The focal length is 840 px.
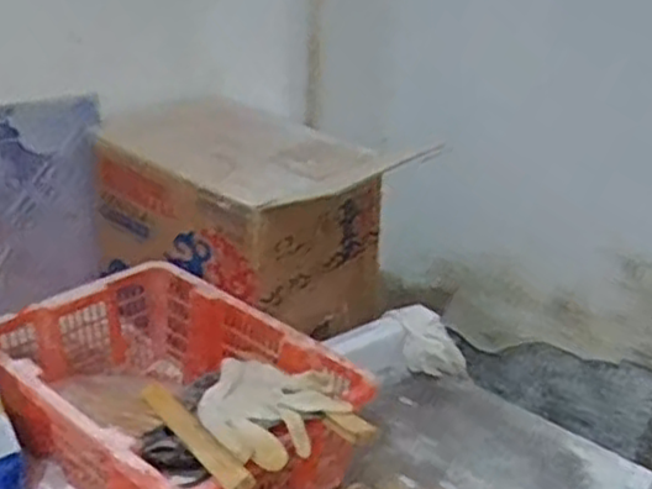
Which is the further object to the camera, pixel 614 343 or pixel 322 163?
pixel 614 343

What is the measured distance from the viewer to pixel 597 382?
4.050 ft

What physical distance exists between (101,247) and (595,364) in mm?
722

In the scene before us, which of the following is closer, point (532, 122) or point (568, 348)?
point (532, 122)

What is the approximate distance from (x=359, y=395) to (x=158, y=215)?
0.37m

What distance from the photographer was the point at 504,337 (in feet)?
4.33

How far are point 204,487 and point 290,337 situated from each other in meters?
0.24

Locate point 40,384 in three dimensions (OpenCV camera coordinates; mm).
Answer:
(-265, 130, 793)

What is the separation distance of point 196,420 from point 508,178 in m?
0.59

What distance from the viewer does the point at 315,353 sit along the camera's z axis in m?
0.87

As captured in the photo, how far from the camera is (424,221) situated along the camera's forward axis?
1.30 meters

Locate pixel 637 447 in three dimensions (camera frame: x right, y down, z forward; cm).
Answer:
(45.5, 29.7, 121.4)

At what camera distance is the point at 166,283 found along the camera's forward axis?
40.10 inches

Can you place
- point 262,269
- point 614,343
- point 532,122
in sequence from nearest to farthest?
1. point 262,269
2. point 532,122
3. point 614,343

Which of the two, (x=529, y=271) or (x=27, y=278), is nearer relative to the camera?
(x=27, y=278)

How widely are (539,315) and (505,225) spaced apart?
0.513 feet

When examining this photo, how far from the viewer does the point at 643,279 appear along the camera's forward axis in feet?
3.64

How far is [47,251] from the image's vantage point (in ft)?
3.60

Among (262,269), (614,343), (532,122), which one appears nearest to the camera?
(262,269)

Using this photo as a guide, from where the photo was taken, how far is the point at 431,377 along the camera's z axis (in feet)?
3.39

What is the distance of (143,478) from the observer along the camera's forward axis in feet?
2.28

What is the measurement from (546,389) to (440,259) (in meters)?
0.26

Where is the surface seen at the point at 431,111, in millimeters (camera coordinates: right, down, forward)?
(150, -189, 1196)
